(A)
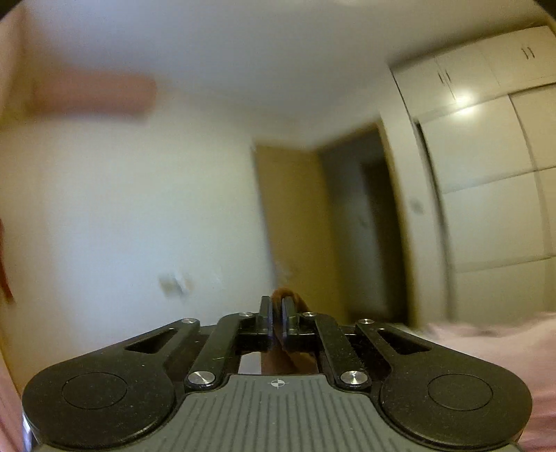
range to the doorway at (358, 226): 2.33m
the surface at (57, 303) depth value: 1.08m
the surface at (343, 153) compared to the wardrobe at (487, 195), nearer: the wardrobe at (487, 195)
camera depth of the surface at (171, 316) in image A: 1.52m
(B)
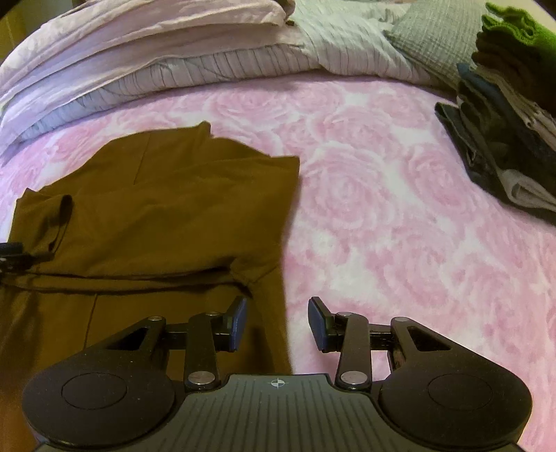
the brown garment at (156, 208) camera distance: 0.25m
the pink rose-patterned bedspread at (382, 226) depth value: 0.25m
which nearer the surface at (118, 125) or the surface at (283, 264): the surface at (283, 264)
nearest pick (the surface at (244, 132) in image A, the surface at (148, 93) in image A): the surface at (148, 93) in image A
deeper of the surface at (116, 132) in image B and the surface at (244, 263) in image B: the surface at (116, 132) in image B
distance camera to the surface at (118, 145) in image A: 1.44m
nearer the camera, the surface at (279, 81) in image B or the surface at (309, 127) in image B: the surface at (309, 127) in image B
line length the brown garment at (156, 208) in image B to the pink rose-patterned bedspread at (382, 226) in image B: 0.23m
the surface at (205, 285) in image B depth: 0.22m
